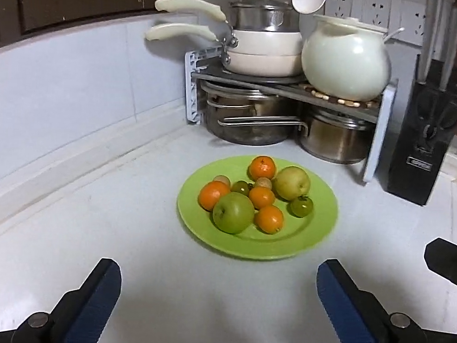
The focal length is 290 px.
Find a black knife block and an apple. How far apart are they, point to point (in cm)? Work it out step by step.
Black knife block: at (434, 112), depth ≈ 31.1 cm
Apple: at (233, 213), depth ≈ 32.8 cm
Offset across the image ≈ 31.8 cm
Depth offset = 32.8 - 31.1 = 1.7 cm
Total distance = √(offset across the image² + depth offset²) = √(31.8² + 1.7²) = 31.8 cm
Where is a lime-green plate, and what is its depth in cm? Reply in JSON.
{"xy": [300, 234], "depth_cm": 34.0}
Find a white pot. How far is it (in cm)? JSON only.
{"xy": [344, 55], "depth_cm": 35.9}
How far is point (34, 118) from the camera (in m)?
0.369
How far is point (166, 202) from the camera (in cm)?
40.9
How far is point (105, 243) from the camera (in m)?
0.339
